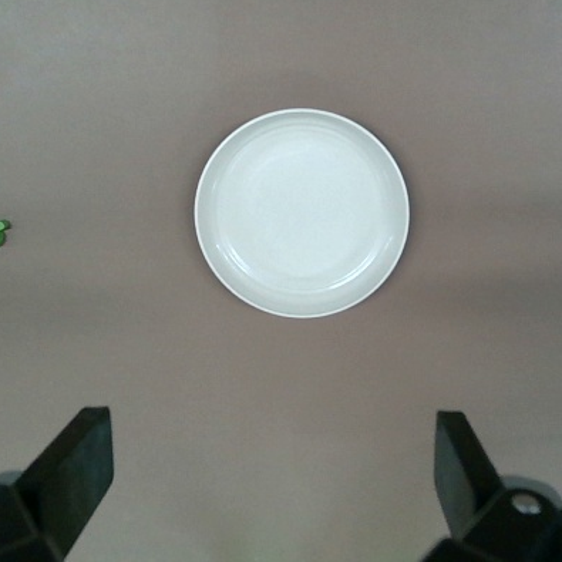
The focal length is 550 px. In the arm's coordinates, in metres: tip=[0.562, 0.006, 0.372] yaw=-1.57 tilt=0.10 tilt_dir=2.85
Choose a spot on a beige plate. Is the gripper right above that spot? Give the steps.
Beige plate: pixel (302, 211)
Spot straight below the gripper: (310, 204)
Gap right in the image ≈ -0.008 m
Gap up in the image ≈ -0.006 m
Image right, in the arm's axes = (cos(yaw), sin(yaw)) = (cos(-1.57), sin(-1.57)) = (0.001, -1.000)
Image up, in the arm's axes = (-sin(yaw), cos(yaw)) = (1.000, 0.001)
Move = gap right × image right + gap up × image up = -0.008 × (0.001, -1.000) + (-0.006) × (1.000, 0.001) = (-0.006, 0.008) m
New position = tip + move = (0.562, 0.006) + (-0.006, 0.008) = (0.556, 0.014) m
Distance to move = √((-0.006)² + 0.008²) = 0.010 m
Lined up (within 0.02 m)? 0.010 < 0.02, so yes
